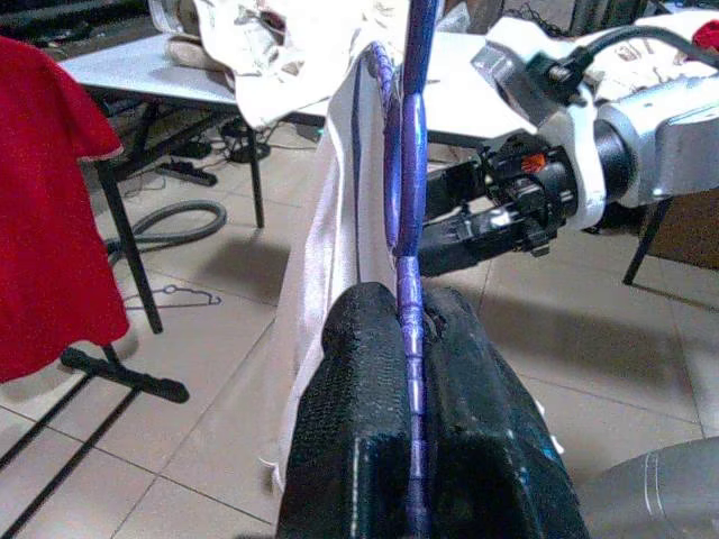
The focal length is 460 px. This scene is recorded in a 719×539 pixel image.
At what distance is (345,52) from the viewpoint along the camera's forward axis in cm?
76.6

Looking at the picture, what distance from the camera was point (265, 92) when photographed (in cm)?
71.8

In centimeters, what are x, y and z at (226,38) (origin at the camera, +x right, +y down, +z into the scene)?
(-23.9, -40.5, 78.1)

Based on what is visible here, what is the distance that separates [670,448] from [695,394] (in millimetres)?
820

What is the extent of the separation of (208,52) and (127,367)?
0.79 meters

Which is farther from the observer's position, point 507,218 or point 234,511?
point 234,511

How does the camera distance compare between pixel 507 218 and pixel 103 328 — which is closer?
pixel 507 218

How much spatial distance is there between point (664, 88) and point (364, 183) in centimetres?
20.3

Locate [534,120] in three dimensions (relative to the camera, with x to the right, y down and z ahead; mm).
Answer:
(86, -76, 227)

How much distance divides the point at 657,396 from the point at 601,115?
1.07 meters

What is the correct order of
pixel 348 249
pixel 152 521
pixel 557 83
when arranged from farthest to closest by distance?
pixel 152 521, pixel 557 83, pixel 348 249

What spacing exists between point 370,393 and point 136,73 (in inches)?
37.91

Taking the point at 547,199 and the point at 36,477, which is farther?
the point at 36,477

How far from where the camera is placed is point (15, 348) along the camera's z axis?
2.842 ft

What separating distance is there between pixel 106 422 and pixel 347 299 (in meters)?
1.16

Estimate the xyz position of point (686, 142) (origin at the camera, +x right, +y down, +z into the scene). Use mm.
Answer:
(166, -66, 230)

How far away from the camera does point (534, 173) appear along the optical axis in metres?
0.23

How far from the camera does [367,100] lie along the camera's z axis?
14.6 centimetres

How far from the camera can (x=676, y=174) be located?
0.791 ft

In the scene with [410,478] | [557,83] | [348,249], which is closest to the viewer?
[410,478]

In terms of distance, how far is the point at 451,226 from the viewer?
0.23 m

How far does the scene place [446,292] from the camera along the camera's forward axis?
0.306ft

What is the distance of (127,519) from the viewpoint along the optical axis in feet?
2.87
